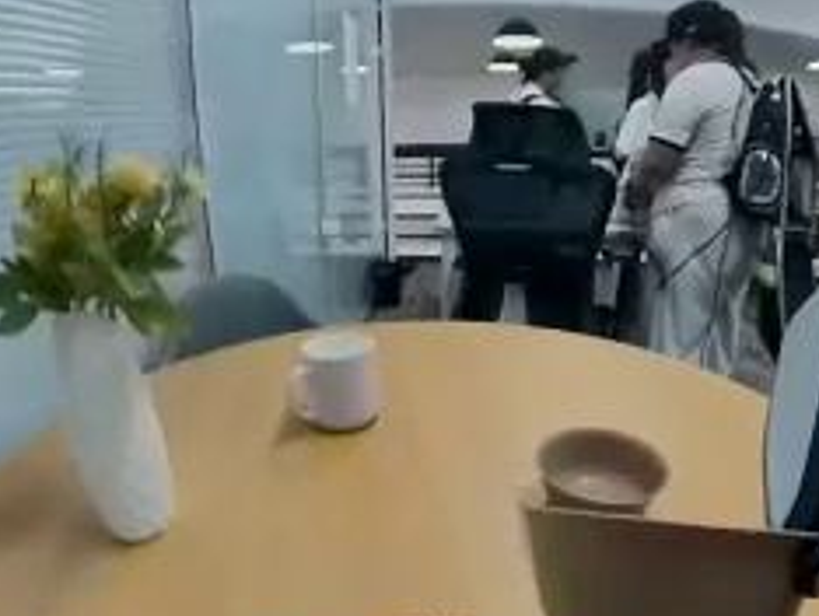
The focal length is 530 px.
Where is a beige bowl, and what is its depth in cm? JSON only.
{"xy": [596, 470], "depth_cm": 48.3}
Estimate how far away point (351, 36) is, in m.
2.636
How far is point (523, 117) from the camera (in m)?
1.304
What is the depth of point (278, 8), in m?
1.552
